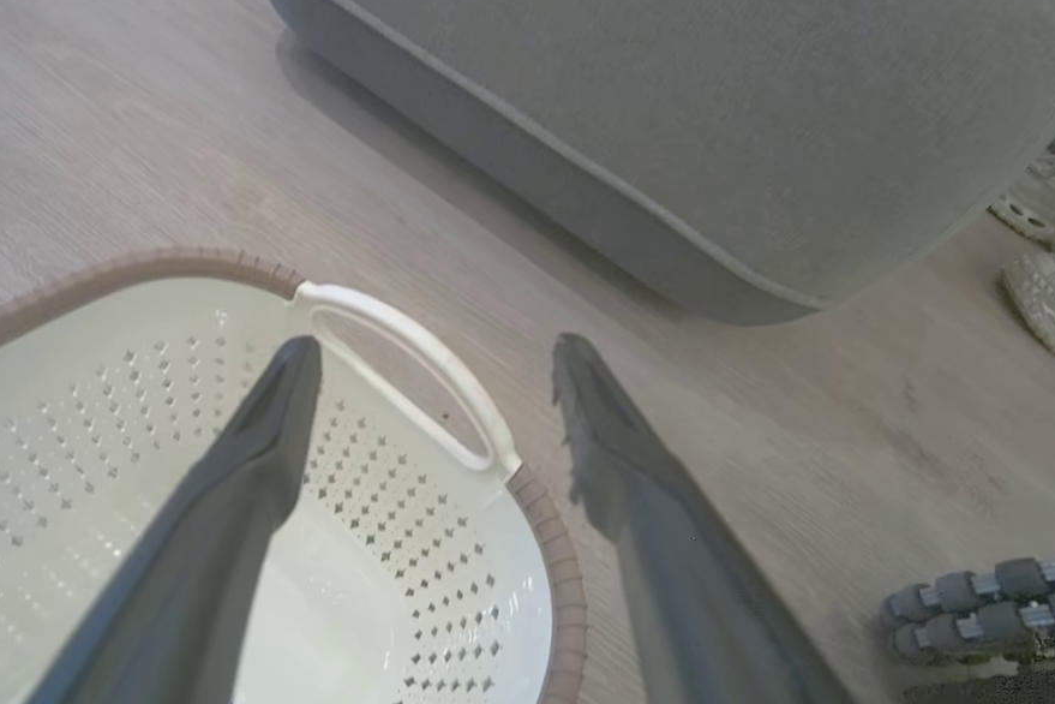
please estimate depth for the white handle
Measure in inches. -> Roughly 9.6 inches from the viewpoint.
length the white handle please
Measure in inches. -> close to 4.4 inches
